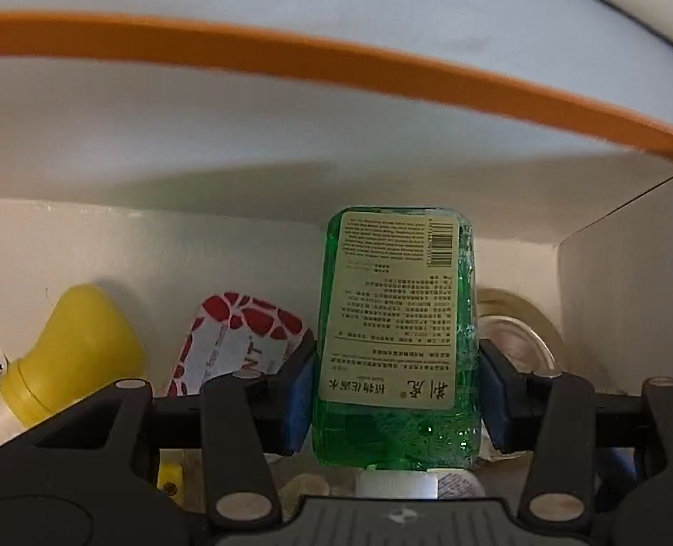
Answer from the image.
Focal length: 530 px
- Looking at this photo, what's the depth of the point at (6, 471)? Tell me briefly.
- 6.5cm from the camera.
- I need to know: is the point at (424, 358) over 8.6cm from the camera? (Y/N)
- Y.
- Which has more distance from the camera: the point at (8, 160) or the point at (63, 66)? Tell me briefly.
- It's the point at (8, 160).
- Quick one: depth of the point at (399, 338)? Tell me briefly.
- 13.3cm, roughly.
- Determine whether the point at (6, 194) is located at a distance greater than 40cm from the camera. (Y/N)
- N.
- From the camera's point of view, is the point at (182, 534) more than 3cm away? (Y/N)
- Y.
